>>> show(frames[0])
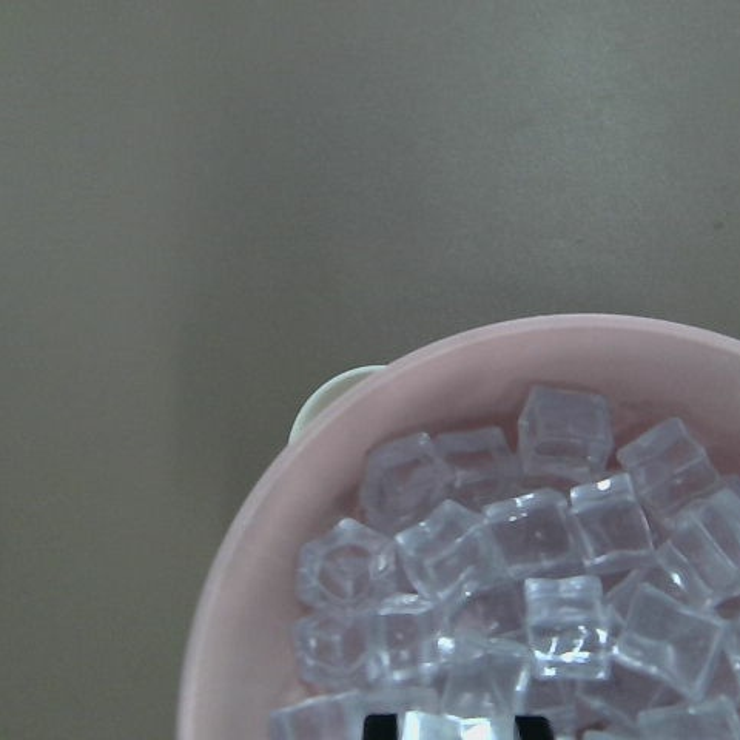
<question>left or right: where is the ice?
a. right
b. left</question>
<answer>a</answer>
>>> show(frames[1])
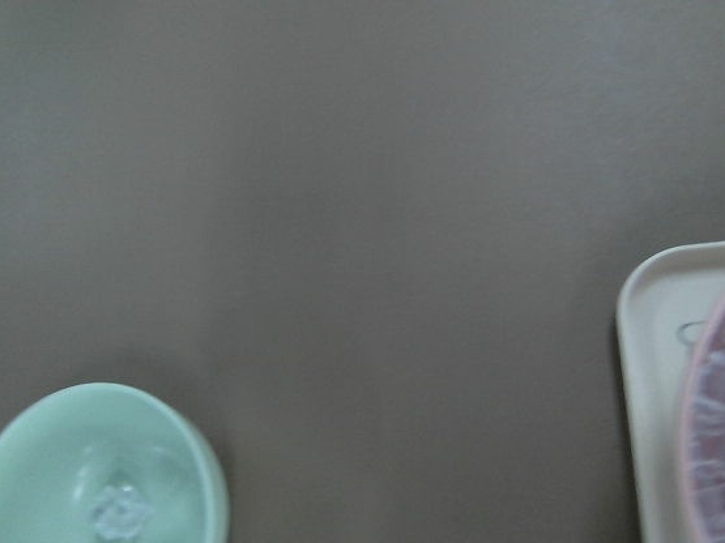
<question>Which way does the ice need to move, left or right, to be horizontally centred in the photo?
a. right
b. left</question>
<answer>a</answer>
